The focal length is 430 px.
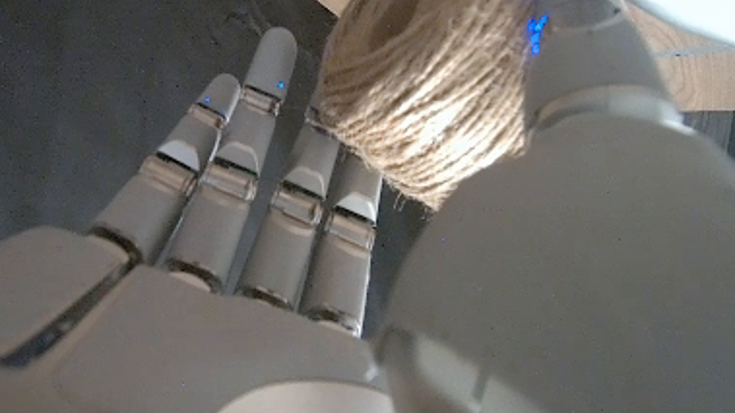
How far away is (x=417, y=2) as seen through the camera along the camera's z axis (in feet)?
0.380

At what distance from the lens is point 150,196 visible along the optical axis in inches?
3.79

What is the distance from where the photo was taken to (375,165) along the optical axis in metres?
0.128

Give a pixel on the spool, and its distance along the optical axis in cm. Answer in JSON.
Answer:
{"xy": [423, 55], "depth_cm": 10.6}

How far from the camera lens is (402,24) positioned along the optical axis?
0.116 meters

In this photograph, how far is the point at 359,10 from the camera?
0.129 metres

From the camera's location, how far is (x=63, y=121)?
358 millimetres

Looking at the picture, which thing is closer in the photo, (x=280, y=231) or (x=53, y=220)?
(x=280, y=231)

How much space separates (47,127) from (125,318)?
39.6cm

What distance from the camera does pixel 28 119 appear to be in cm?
33.7

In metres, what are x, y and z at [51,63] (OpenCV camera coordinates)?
(-0.290, -0.122, 0.346)

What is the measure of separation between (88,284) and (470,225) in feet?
0.197

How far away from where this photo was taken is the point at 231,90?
0.133 meters

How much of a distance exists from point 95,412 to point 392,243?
720mm

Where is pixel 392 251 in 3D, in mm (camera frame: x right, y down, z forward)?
(36, 70, 766)

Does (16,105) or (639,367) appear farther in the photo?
(16,105)

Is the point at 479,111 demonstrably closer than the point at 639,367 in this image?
No

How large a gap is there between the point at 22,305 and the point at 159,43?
1.436 feet
